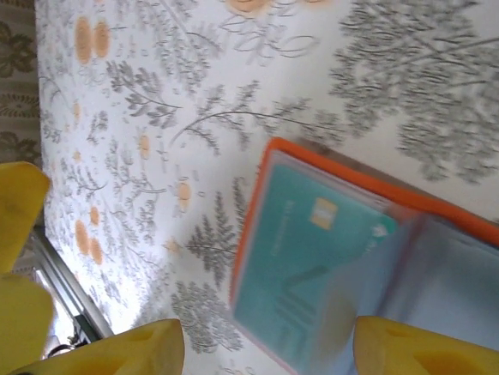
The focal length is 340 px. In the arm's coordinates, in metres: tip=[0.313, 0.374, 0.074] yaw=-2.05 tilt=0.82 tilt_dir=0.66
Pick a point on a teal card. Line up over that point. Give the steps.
Teal card: at (315, 227)
Going straight down, the gripper lands at: (370, 278)
Offset right in the image: about -0.015 m
Offset up in the image: about 0.023 m
Image right, in the arm's axes = (cos(yaw), sin(yaw)) = (cos(-2.05), sin(-2.05)) = (-0.461, -0.887)
Image up, in the arm's axes = (-sin(yaw), cos(yaw)) = (0.887, -0.461)
Move = offset right * image right + offset up * image up = -0.015 * (-0.461, -0.887) + 0.023 * (0.887, -0.461) = (0.027, 0.003) m
Target = tip + move = (0.313, 0.374) + (0.027, 0.003) = (0.340, 0.377) m
Length of the move = sqrt(0.027^2 + 0.003^2) = 0.027 m
Lined up before the move (within 0.02 m)? 0.027 >= 0.02, so no
